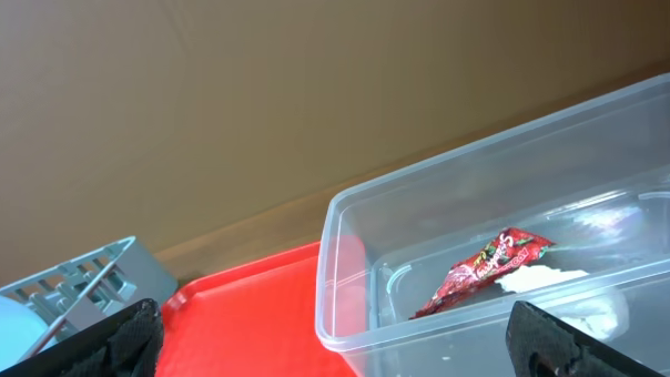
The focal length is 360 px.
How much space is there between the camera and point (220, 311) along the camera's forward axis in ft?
1.48

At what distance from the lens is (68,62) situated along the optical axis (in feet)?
1.86

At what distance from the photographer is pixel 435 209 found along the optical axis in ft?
1.17

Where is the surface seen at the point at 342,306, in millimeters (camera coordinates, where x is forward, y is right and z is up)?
(263, 5, -86)

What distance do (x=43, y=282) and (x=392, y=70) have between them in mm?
652

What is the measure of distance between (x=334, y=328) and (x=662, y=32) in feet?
2.08

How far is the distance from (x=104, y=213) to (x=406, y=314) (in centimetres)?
62.7

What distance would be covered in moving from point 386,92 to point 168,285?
443mm

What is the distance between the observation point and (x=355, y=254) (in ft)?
1.11

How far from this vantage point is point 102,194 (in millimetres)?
670

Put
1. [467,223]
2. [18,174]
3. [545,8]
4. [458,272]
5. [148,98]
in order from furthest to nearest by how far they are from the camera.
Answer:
[18,174]
[148,98]
[545,8]
[467,223]
[458,272]

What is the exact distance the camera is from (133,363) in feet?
0.27

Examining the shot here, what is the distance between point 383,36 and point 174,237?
1.748 ft

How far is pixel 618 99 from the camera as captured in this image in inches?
11.82

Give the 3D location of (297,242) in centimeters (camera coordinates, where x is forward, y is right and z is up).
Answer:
(52.2, -5.3, -7.8)

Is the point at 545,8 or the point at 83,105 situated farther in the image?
the point at 83,105

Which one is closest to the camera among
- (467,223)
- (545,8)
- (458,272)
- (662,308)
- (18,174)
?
(662,308)

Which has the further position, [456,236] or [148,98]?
[148,98]

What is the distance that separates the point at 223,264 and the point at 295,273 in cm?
16.1

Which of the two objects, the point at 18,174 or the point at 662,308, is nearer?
the point at 662,308

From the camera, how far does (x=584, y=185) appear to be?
1.117 ft

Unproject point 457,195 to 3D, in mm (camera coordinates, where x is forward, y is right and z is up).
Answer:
(350, 119, -7)

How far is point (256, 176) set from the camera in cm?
64.0
